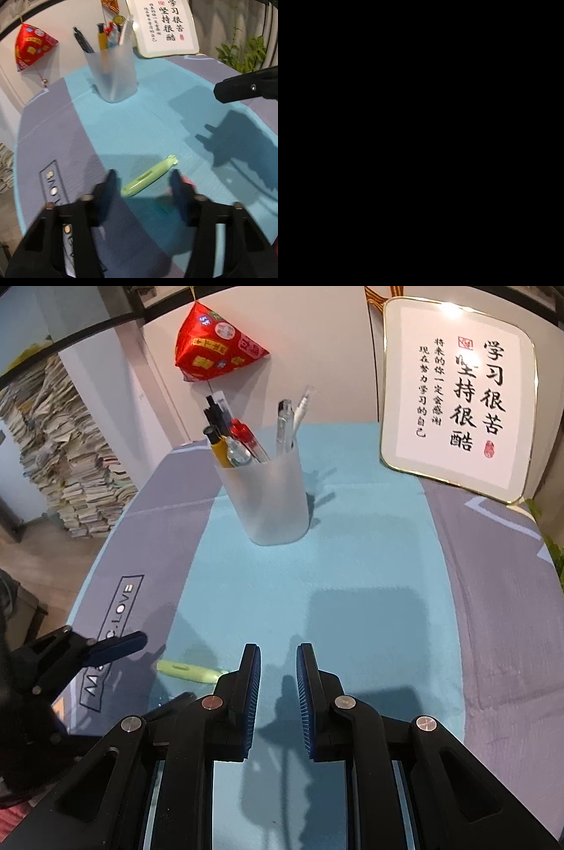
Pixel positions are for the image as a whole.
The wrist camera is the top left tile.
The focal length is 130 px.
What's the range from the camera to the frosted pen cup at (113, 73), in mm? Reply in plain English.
The camera sees the frosted pen cup at (113, 73) at a depth of 171 millimeters.
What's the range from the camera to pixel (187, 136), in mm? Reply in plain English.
The camera sees pixel (187, 136) at a depth of 161 millimeters.
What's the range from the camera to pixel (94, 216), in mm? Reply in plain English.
The camera sees pixel (94, 216) at a depth of 67 millimeters.
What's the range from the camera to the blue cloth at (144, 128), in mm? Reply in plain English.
The camera sees the blue cloth at (144, 128) at a depth of 177 millimeters.
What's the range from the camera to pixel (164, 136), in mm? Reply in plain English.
The camera sees pixel (164, 136) at a depth of 166 millimeters.
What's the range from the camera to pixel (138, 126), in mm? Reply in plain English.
The camera sees pixel (138, 126) at a depth of 181 millimeters.
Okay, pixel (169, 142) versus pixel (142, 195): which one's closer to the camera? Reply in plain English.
Comparing pixel (169, 142) and pixel (142, 195), the smaller distance from the camera belongs to pixel (142, 195).
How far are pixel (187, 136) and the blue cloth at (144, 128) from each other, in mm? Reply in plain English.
The vector from pixel (187, 136) to the blue cloth at (144, 128) has a length of 57 millimeters.
